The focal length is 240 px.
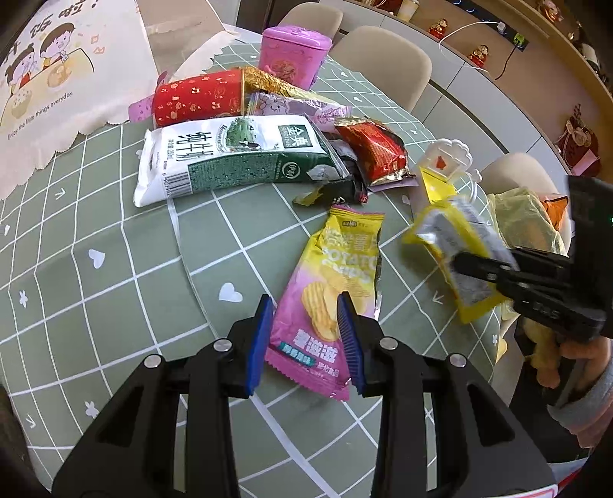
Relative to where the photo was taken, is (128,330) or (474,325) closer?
(128,330)

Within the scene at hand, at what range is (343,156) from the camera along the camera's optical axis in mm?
205

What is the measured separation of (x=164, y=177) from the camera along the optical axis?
0.135 meters

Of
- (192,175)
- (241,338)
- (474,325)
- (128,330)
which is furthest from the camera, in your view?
(474,325)

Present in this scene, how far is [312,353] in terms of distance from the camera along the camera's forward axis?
4.91 inches

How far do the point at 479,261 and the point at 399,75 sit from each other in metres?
0.836

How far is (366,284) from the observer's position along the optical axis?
148 millimetres

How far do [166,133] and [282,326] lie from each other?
16.9cm

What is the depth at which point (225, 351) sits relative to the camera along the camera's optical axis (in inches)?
2.87

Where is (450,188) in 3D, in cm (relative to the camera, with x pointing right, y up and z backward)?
(16.7, 6.4, -22.5)

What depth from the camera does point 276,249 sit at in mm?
165

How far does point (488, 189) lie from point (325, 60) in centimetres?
46.4

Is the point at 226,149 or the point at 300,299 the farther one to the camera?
the point at 226,149

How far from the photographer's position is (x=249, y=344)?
0.260 feet

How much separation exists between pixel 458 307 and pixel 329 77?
0.404m

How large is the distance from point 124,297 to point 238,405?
0.327 ft

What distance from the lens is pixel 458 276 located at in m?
0.169

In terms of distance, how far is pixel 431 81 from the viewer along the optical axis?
70.5 centimetres

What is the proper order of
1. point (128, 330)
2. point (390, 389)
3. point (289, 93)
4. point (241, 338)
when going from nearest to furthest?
point (390, 389) < point (241, 338) < point (128, 330) < point (289, 93)

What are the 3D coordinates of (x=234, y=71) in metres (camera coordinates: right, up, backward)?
(-0.062, 0.154, -0.160)

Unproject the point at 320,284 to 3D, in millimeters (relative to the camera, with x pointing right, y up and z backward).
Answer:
(10, -24, -144)

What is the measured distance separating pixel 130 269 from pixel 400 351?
6.40 inches

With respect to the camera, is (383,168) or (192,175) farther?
(383,168)
